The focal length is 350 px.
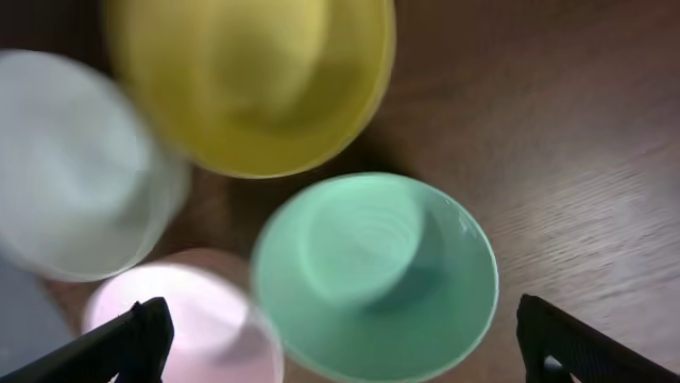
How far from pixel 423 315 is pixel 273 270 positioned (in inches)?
3.69

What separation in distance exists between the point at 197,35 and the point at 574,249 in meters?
0.246

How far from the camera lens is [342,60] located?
18.6 centimetres

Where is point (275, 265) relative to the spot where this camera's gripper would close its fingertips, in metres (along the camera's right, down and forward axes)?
(-0.034, 0.007, 0.099)

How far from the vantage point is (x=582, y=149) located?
0.599 ft

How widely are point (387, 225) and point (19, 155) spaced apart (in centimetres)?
23.1

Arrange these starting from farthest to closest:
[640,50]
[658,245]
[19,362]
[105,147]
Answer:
[19,362] > [105,147] > [658,245] > [640,50]

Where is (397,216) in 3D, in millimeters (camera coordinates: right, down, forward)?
(36, 16, 206)

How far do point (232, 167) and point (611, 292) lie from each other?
22.7 cm

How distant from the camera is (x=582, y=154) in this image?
18.3 centimetres

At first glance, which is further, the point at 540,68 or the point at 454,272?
the point at 454,272

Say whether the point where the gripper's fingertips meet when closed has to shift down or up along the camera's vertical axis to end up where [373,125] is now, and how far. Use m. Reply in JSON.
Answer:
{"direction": "up", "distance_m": 0.072}

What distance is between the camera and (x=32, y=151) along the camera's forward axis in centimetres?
21.7

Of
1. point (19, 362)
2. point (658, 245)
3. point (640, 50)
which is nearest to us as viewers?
point (640, 50)

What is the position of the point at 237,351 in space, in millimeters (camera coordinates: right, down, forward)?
(-73, 118, 251)

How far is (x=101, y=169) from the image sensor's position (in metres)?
0.227

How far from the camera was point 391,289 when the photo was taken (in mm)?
218

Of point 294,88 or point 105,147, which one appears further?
point 105,147

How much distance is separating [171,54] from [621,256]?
27.5 cm

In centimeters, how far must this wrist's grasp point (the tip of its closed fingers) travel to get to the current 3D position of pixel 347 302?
13.4

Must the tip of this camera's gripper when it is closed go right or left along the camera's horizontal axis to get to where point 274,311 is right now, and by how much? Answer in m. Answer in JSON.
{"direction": "left", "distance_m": 0.034}

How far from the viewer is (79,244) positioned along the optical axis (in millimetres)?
214

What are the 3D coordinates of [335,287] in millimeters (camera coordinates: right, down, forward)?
(-1, 63, 223)

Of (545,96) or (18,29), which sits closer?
(545,96)

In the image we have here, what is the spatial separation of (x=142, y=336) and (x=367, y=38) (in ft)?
0.534

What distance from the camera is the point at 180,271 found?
0.192 metres

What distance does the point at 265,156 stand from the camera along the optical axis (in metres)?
0.175
